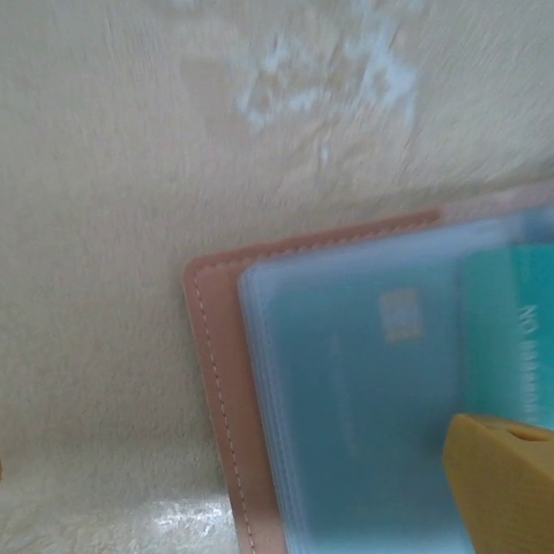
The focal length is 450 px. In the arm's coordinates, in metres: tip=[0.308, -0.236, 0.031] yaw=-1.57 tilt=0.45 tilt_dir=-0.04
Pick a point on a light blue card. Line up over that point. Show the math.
Light blue card: at (357, 381)
Going straight down, the gripper lands at: (214, 418)
Offset right in the image ~ 0.034 m
Offset up in the image ~ 0.009 m
Image right, in the arm's axes = (cos(yaw), sin(yaw)) = (cos(-1.57), sin(-1.57)) = (0.001, -1.000)
Image up, in the arm's axes = (-sin(yaw), cos(yaw)) = (1.000, 0.001)
Move = offset right * image right + offset up * image up = 0.034 * (0.001, -1.000) + 0.009 * (1.000, 0.001) = (0.009, -0.034) m
Goal = tip + move = (0.308, -0.236) + (0.009, -0.034) = (0.317, -0.270) m
Distance to move = sqrt(0.009**2 + (-0.034)**2) = 0.035 m
Already lined up (within 0.02 m)? 0.035 >= 0.02, so no
